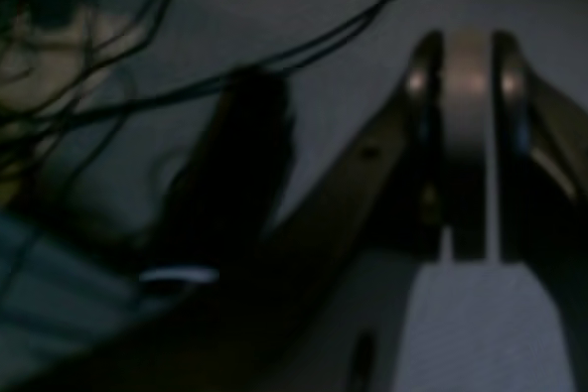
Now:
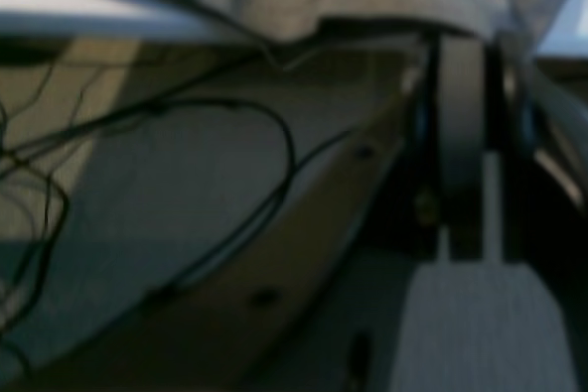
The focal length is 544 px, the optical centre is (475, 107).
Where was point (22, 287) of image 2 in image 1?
[141, 26]
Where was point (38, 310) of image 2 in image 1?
[150, 47]
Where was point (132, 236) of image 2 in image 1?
[237, 11]
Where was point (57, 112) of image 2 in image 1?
out of view
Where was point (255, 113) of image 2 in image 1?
out of view
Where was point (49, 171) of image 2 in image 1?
out of view
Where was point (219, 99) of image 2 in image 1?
out of view
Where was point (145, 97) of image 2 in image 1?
out of view
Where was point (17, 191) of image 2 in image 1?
out of view
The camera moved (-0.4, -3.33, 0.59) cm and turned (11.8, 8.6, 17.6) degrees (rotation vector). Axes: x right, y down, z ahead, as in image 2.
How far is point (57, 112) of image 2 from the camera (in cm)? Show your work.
Match in image 1: out of view, so can't triangulate
Estimated depth ≈ 96.9 cm
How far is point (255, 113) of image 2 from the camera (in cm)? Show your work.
Match in image 1: out of view, so can't triangulate
Estimated depth ≈ 105.3 cm
